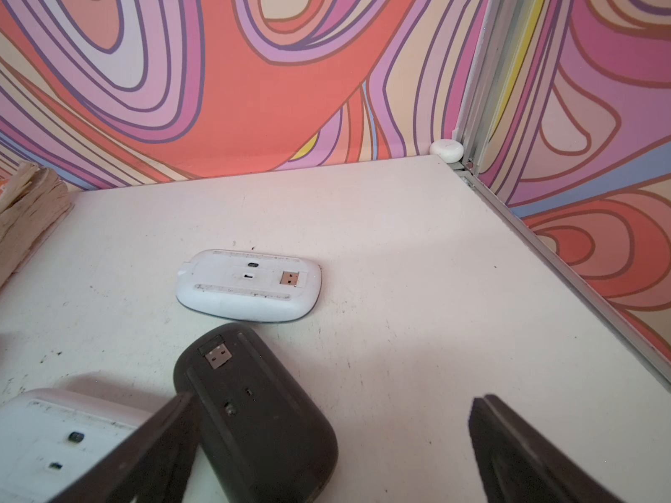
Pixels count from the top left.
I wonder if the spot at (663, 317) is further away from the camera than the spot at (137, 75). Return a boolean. False
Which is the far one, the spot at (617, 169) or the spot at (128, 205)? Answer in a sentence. Comparing how far the spot at (617, 169) and the spot at (128, 205) are from the camera, the farther is the spot at (128, 205).
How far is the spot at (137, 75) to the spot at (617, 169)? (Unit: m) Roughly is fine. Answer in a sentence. The real-world distance between the spot at (137, 75) and the spot at (617, 169) is approximately 0.50 m.
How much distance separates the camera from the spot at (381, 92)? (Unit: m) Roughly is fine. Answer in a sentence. The spot at (381, 92) is at a depth of 0.39 m.
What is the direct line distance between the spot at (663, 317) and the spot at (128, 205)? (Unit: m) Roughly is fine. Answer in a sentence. The distance separating the spot at (663, 317) and the spot at (128, 205) is roughly 0.53 m.
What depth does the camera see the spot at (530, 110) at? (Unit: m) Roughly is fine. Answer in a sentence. The camera's distance to the spot at (530, 110) comes out to 0.32 m.
